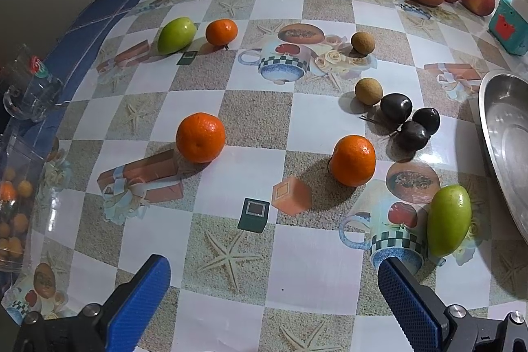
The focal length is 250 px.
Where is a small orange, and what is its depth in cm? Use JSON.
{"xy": [201, 136], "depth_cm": 17.9}
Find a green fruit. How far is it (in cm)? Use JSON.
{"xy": [449, 213], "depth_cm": 14.3}
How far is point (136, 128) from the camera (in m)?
0.229
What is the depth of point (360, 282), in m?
0.164
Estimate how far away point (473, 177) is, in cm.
18.0
